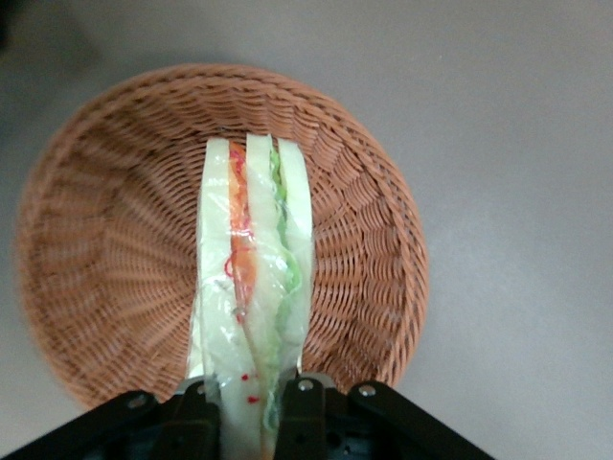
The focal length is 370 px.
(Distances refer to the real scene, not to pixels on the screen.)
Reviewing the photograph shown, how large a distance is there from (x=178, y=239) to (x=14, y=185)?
0.148 metres

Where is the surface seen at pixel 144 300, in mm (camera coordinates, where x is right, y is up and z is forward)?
(-137, -54, 307)

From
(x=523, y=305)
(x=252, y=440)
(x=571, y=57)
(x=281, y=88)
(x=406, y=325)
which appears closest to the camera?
(x=252, y=440)

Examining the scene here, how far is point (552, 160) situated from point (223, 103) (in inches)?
9.91

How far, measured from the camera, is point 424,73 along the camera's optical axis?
0.918 feet

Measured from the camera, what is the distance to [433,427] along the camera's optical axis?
0.095 m

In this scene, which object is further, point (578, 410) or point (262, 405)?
point (578, 410)

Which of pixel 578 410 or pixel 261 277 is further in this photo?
pixel 578 410

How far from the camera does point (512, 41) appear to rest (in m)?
0.274

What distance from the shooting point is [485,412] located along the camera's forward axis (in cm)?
32.7

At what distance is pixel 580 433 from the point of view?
12.86 inches

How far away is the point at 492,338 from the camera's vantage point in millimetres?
315

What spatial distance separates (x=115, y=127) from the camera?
0.825 feet

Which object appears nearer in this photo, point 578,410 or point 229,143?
point 229,143

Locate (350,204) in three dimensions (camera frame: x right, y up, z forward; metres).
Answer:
(0.031, 0.023, 0.281)

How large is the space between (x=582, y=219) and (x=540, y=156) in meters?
0.063

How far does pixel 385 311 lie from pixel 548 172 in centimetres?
16.9

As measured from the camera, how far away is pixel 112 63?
288 millimetres

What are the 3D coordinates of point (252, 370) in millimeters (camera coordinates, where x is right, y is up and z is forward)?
(-20, -47, 129)

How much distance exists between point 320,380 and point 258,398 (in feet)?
0.074

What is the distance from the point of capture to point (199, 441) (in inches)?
3.33

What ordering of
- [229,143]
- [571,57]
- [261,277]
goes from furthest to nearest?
[571,57] → [229,143] → [261,277]

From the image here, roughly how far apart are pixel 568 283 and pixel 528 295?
0.033 meters
